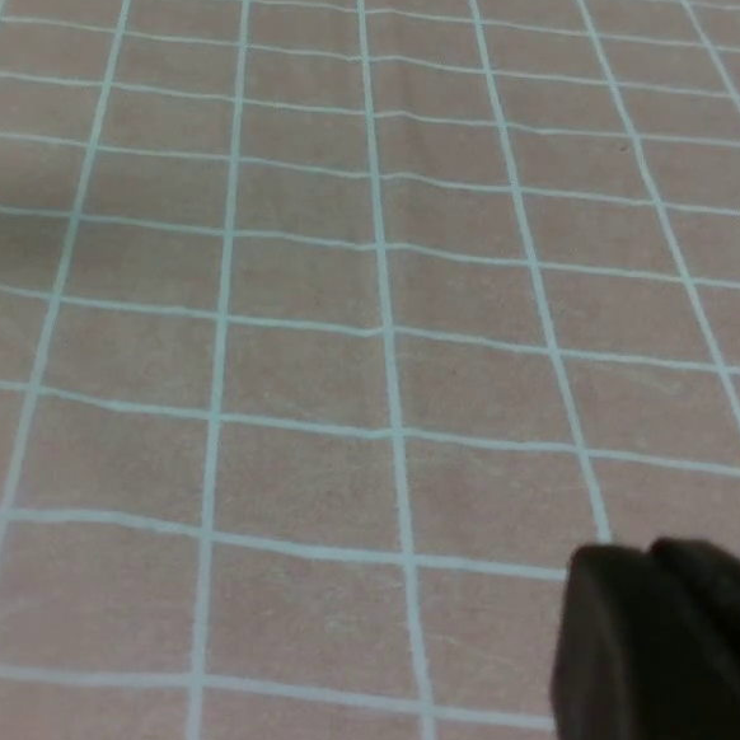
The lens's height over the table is 222 millimetres.
